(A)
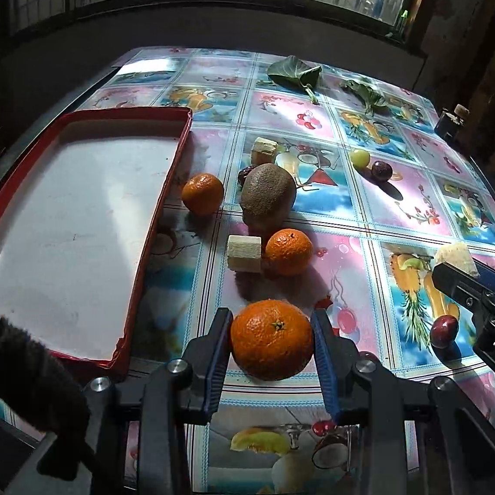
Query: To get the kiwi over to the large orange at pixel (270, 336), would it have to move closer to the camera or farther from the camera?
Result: closer
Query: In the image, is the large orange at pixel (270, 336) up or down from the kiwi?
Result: down
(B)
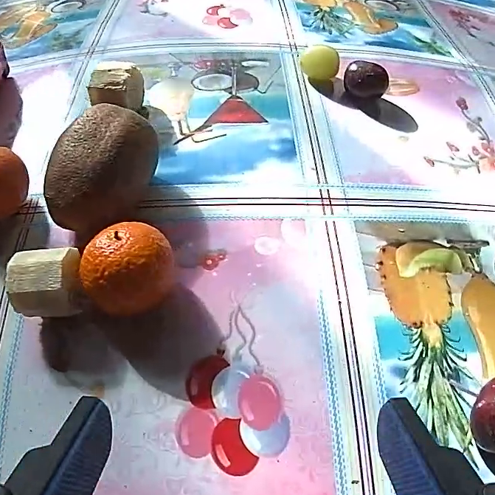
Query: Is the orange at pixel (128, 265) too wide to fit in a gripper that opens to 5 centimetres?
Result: no
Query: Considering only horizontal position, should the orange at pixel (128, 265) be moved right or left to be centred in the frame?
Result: right
